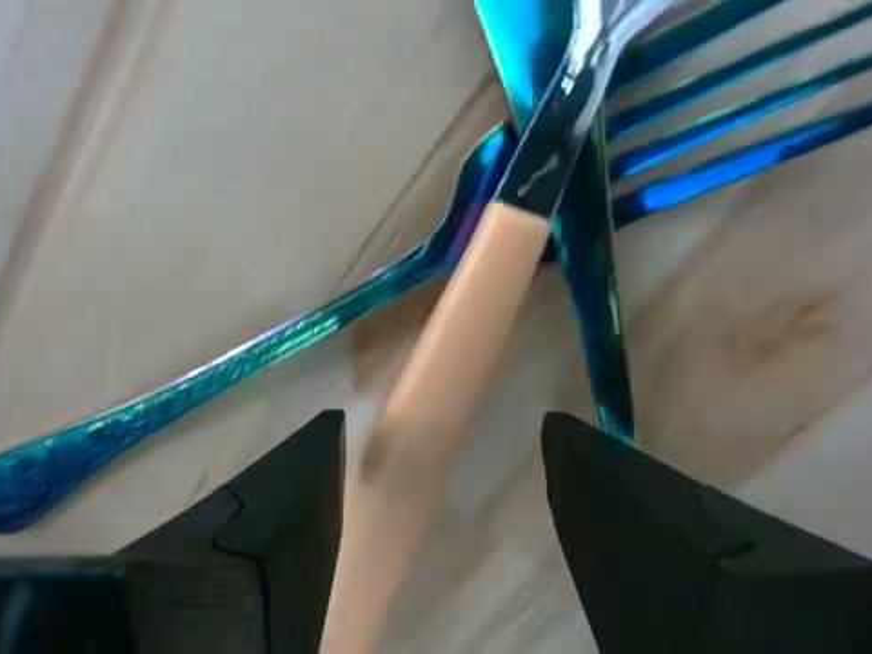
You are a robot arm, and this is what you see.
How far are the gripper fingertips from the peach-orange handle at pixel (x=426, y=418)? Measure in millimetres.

approx. 9 mm

